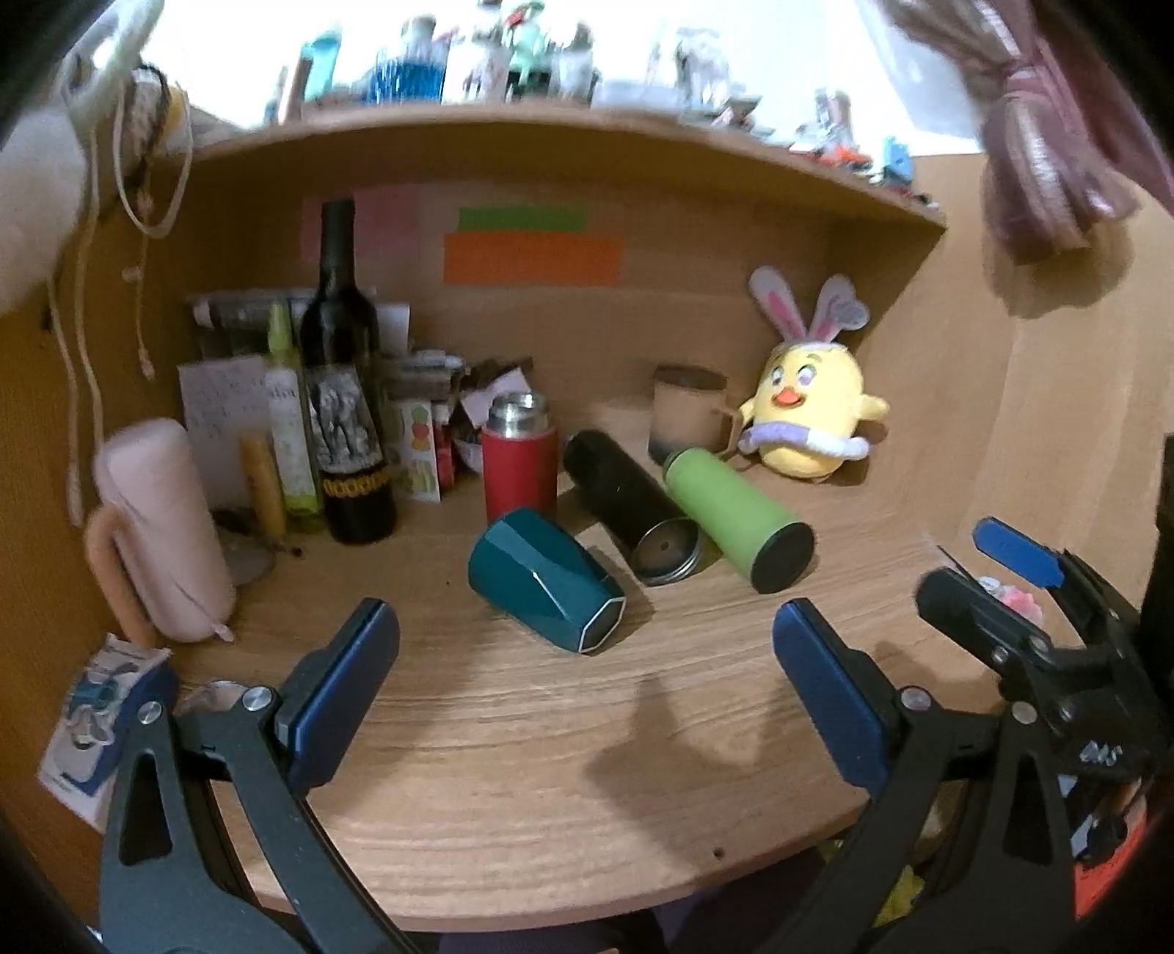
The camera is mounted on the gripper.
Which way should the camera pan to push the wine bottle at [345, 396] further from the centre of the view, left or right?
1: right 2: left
1
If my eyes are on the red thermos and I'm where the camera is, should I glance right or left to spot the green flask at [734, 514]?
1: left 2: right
2
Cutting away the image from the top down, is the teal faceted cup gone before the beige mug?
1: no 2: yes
1
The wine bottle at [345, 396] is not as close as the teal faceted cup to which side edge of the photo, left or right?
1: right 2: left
1
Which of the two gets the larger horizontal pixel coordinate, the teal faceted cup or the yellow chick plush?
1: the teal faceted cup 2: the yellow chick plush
2
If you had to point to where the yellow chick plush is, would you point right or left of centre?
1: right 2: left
1
